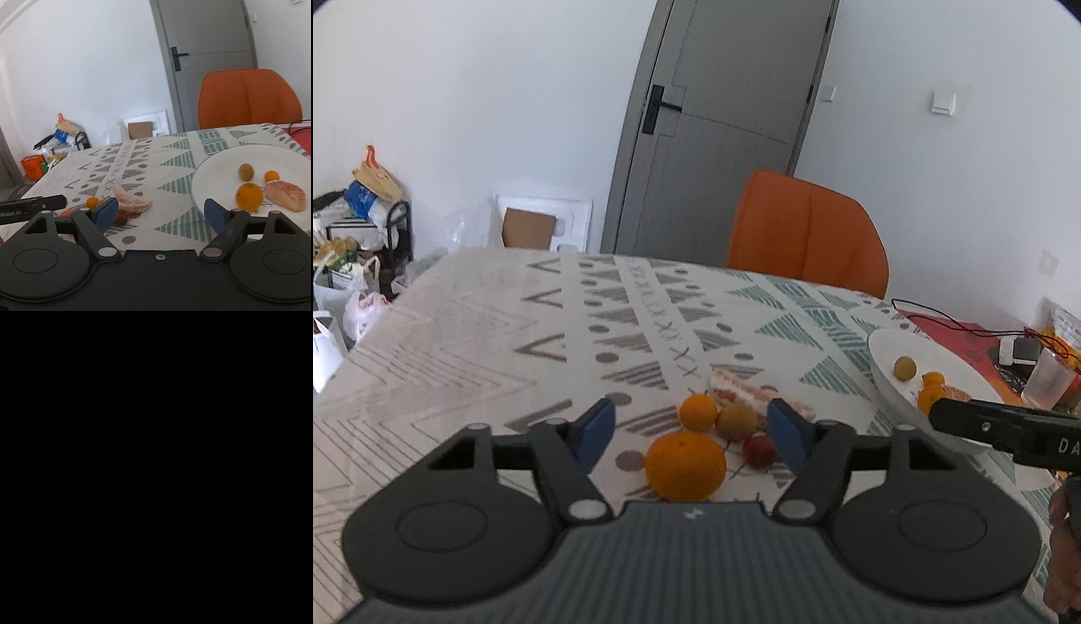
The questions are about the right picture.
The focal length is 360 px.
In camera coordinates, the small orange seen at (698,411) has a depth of 8.8 inches.
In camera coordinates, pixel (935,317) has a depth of 25.4 inches.
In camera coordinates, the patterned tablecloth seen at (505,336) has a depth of 10.3 inches.
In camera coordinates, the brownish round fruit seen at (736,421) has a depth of 8.8 inches.
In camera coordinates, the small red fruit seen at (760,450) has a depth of 8.2 inches.
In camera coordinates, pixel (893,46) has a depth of 37.8 inches.
